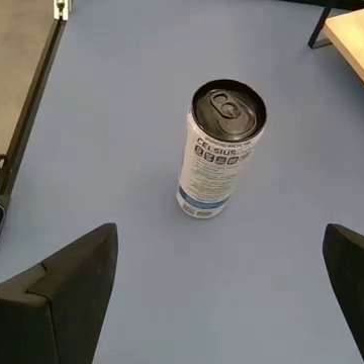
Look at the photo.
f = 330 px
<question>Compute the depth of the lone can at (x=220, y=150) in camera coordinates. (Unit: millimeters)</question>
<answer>About 230 millimeters.</answer>
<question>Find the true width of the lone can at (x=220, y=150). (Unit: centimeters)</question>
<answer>About 4.8 centimeters.</answer>
